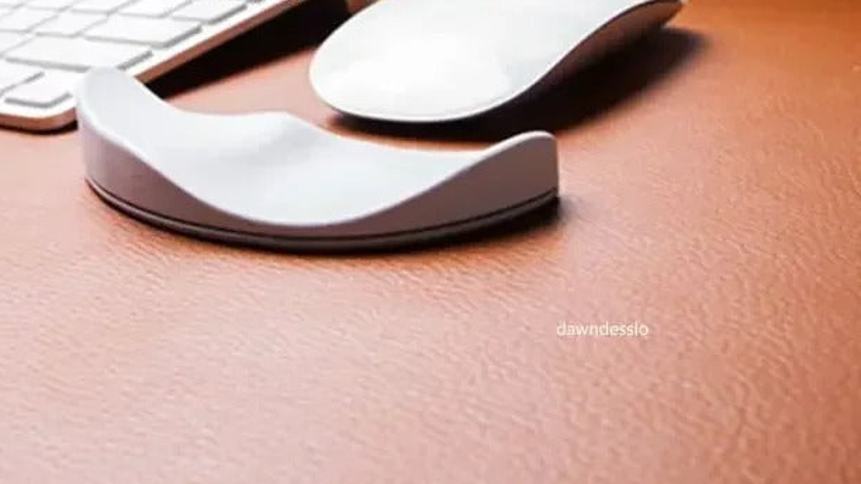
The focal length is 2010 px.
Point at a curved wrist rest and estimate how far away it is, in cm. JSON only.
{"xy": [296, 176], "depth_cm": 42.7}
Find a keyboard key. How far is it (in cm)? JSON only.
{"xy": [78, 54], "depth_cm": 53.7}
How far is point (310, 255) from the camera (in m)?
0.413
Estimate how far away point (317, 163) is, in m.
0.430
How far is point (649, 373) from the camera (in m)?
0.365
